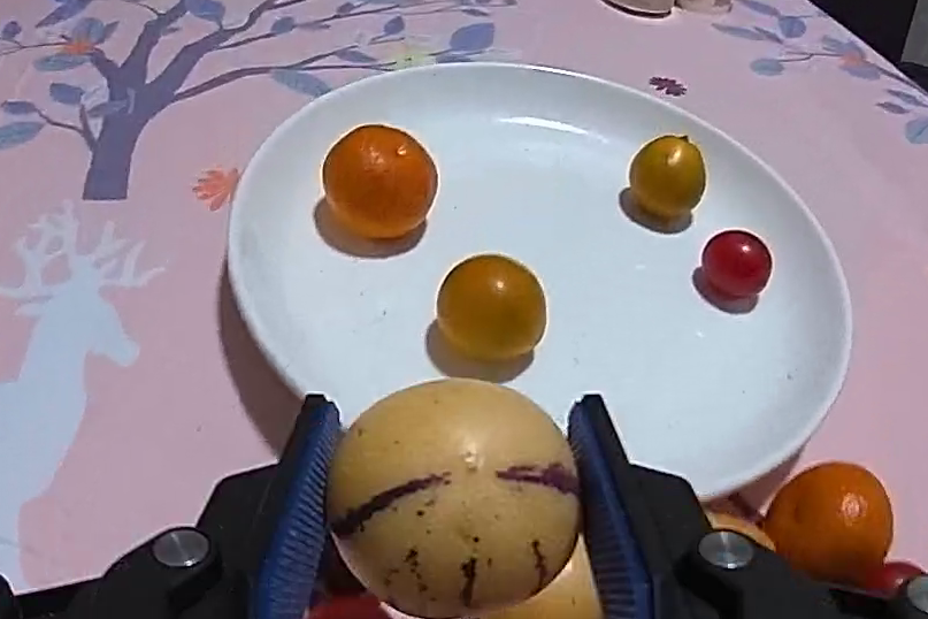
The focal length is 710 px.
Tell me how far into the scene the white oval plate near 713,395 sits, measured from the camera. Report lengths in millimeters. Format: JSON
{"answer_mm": 258}
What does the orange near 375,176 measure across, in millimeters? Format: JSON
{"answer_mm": 47}
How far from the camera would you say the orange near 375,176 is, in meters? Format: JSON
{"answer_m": 0.28}
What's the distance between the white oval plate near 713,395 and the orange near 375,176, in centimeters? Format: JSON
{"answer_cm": 16}
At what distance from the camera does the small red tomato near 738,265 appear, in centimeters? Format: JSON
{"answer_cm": 28}
